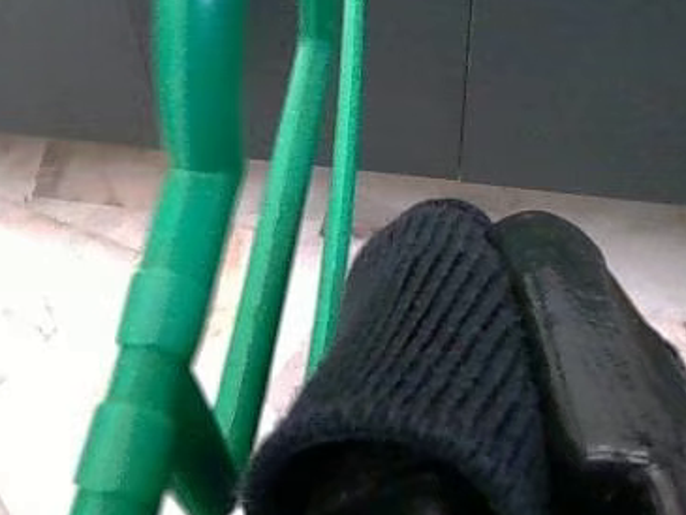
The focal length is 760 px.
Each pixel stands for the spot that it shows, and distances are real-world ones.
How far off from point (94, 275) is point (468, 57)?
2.063 feet

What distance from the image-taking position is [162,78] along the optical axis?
0.07 meters

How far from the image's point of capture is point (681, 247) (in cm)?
106.4

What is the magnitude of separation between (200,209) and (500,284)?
0.03 m

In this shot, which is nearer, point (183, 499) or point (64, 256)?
point (183, 499)

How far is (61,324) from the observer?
41.15 inches

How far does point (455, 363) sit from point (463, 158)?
0.81m

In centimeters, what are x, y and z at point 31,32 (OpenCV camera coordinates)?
(-35.4, -25.6, 89.1)

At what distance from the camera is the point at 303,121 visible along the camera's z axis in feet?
0.33

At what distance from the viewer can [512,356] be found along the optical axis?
6.5 centimetres

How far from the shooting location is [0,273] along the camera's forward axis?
1124 mm

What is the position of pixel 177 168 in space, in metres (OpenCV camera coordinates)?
(-0.015, -0.008, 0.070)

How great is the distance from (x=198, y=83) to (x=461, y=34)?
28.61 inches

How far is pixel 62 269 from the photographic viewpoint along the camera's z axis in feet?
3.67

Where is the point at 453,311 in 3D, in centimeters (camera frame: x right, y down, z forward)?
(1.0, 0.5, 6.7)

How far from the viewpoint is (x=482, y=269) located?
2.87 inches

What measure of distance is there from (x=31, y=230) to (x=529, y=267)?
1.22 metres

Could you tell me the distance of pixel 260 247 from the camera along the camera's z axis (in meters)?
0.09

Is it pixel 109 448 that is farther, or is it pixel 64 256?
pixel 64 256
